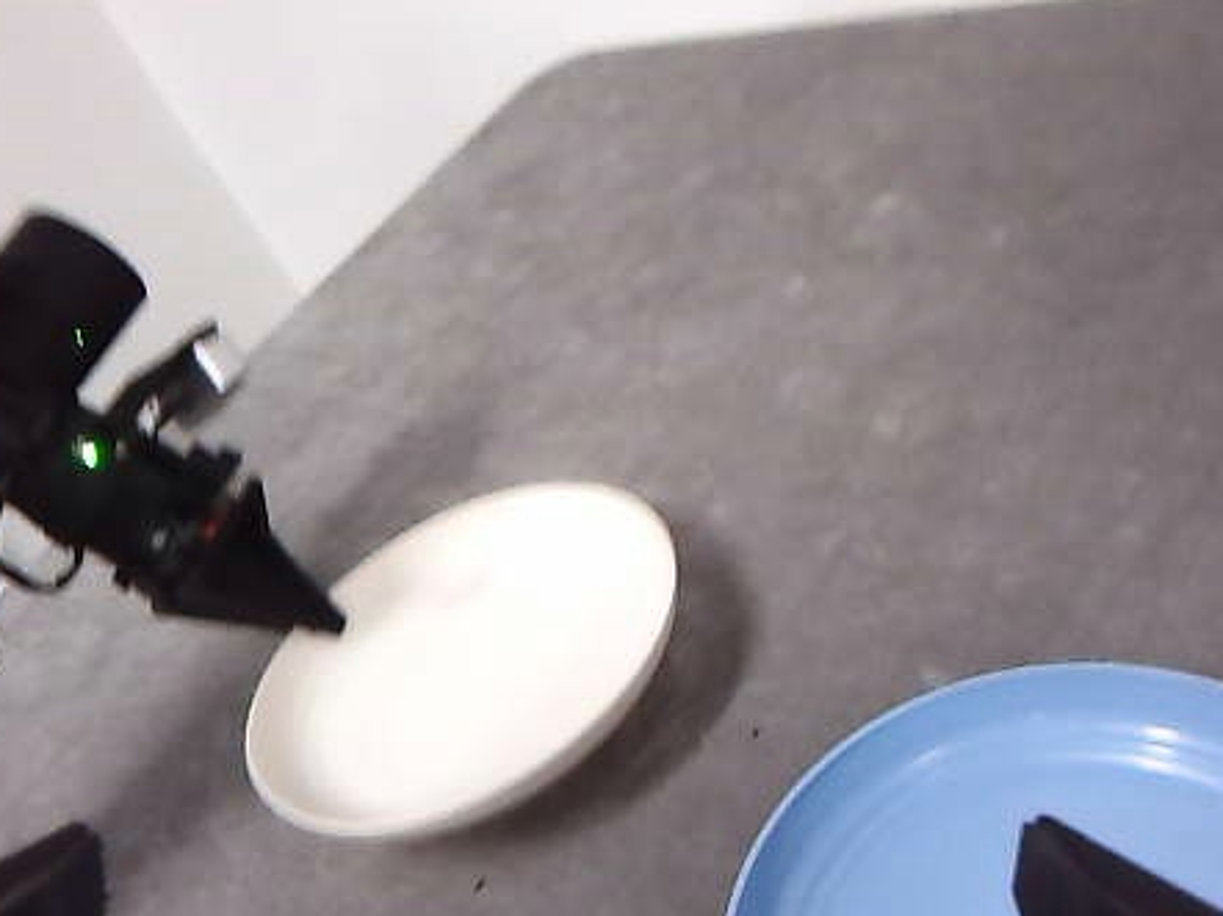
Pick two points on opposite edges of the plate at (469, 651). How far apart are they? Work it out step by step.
Real span ≈ 19.9 cm
Edge pixels: (268, 804), (664, 527)
Span in pixels = √((664 - 268)² + (804 - 527)²) = 483 px
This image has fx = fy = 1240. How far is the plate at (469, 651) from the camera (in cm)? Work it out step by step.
Depth = focal length × real span / span in pixels = 1240 × 19.9 / 483 = 51.1 cm
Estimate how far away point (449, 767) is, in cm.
51.1
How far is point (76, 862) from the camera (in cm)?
11.7
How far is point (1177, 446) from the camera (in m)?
0.482
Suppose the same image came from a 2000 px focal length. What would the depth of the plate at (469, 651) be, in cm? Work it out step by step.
Depth = focal length × real span / span in pixels = 2000 × 19.9 / 483 = 82.4 cm
